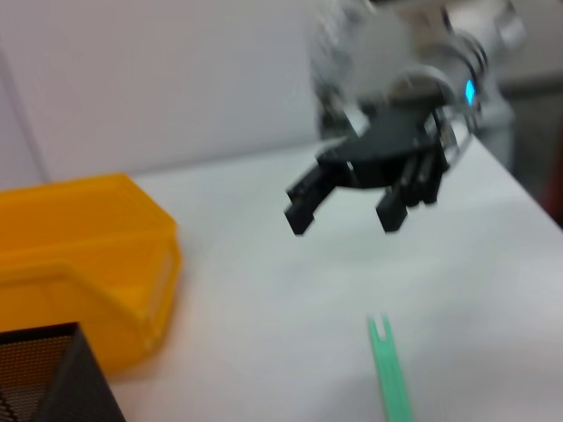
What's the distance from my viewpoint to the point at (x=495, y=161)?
approximately 0.644 m
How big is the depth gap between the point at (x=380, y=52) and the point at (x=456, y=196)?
approximately 1.787 m
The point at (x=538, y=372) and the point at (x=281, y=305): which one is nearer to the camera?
the point at (x=538, y=372)
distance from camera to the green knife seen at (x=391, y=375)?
approximately 0.386 m
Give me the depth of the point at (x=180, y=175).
approximately 0.765 m
